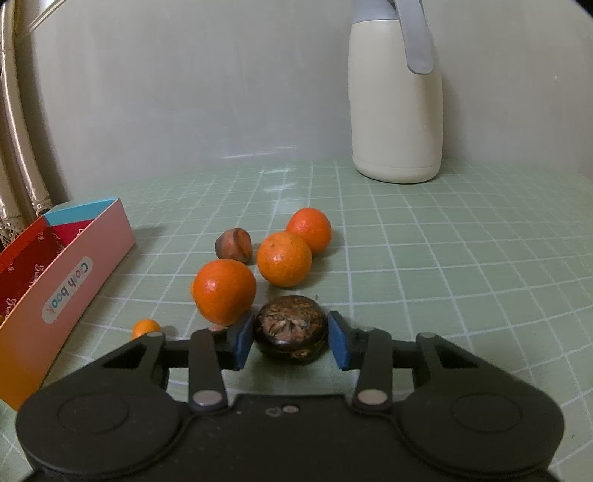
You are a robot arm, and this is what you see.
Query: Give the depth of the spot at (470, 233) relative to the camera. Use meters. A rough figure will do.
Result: 0.23m
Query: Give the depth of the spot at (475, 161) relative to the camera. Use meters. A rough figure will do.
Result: 0.40m
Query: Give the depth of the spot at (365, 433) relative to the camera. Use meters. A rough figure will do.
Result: 0.04m
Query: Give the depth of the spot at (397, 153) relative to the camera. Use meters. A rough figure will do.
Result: 0.31m
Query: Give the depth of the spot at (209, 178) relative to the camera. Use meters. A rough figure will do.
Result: 0.43m
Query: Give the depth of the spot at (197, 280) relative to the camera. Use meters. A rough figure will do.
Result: 0.16m
